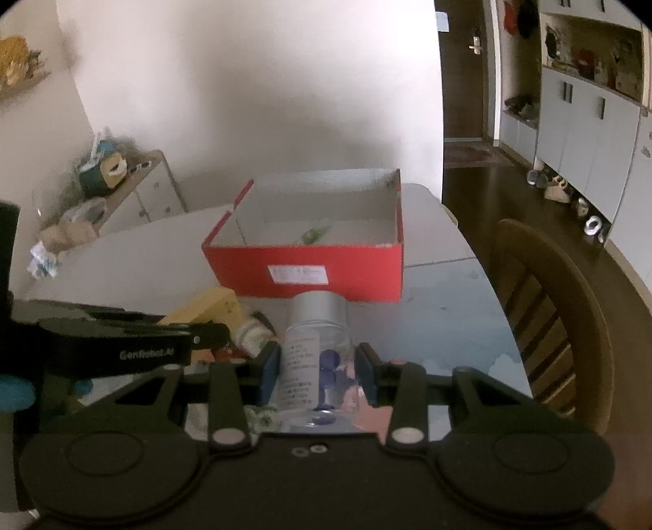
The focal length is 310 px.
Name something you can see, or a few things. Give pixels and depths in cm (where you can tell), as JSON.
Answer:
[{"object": "wooden chair", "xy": [562, 318], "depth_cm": 35.8}, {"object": "clear bottle", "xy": [316, 367]}, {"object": "silver cap", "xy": [318, 308], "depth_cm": 15.4}]

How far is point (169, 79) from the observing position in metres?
0.938

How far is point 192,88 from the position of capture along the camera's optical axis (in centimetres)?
98.1

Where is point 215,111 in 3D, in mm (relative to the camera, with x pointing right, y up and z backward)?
(-436, 687, -1065)

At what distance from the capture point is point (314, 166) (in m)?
1.269

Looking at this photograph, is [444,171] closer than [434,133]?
No

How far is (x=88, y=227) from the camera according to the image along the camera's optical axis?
740 mm

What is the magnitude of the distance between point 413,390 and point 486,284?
37.7 cm

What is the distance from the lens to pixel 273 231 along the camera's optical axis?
571 millimetres

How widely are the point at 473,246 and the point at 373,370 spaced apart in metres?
1.636

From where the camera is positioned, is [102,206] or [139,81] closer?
[102,206]

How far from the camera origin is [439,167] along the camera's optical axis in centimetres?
126.0

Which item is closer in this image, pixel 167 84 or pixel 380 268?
pixel 380 268

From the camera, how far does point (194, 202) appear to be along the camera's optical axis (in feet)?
4.480

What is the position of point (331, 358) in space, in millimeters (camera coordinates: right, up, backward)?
(5, -37, -135)

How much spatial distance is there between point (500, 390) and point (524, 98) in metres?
3.042

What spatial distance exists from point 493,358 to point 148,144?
57.89 inches

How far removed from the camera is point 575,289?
1.075 feet
